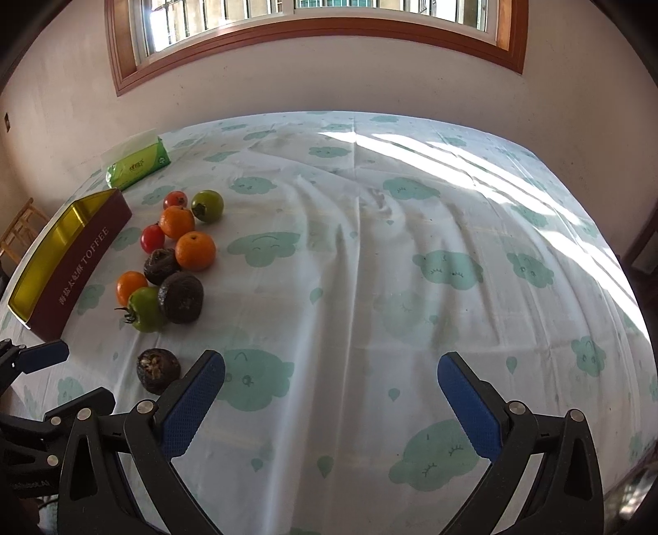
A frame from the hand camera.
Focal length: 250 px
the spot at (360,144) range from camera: 37.4 centimeters
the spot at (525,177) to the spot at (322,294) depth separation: 14.7 centimeters
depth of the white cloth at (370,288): 19.6 centimeters
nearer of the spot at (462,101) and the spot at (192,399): the spot at (192,399)
